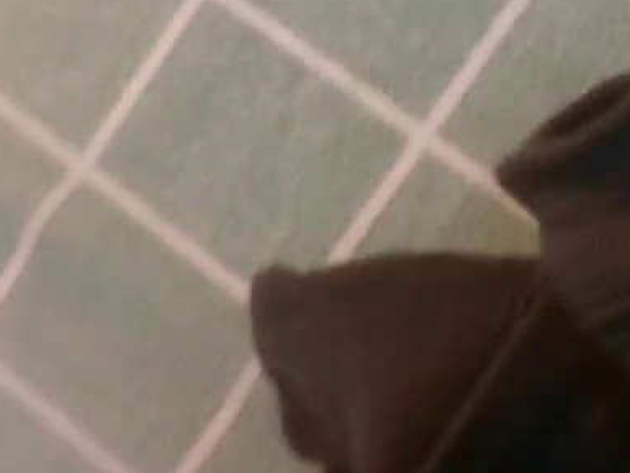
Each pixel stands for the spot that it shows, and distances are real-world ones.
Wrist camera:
distance from the spot at (189, 437) to the spot at (100, 395): 0.7 in.
the spot at (454, 341) distance from lens: 8.8 in.
the spot at (210, 442) distance from viewpoint: 9.6 in.
the spot at (189, 437) depth from viewpoint: 9.7 in.
viewer distance to the spot at (71, 0): 10.1 in.
